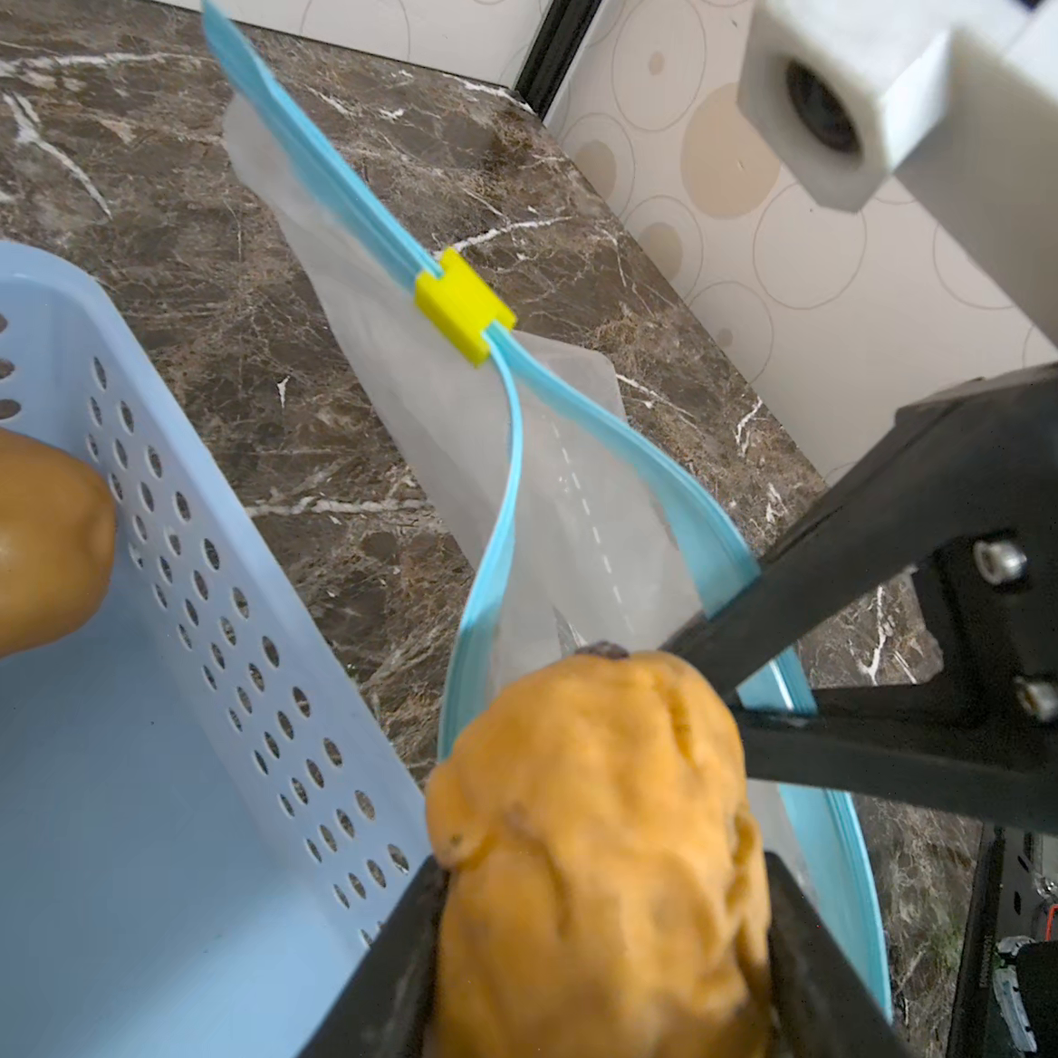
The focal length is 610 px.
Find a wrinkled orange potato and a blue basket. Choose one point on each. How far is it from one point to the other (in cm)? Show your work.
Wrinkled orange potato: pixel (596, 835), depth ≈ 6.8 cm
Blue basket: pixel (34, 896), depth ≈ 15.8 cm
Gap in the image plane ≈ 15.6 cm
Depth gap = 15.8 - 6.8 = 9.0 cm
Straight-line distance = √(gap in the image plane² + depth gap²) = √(15.6² + 9.0²) = 18.0 cm
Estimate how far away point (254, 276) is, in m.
0.30
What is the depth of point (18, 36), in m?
0.29
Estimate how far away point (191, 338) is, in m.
0.27
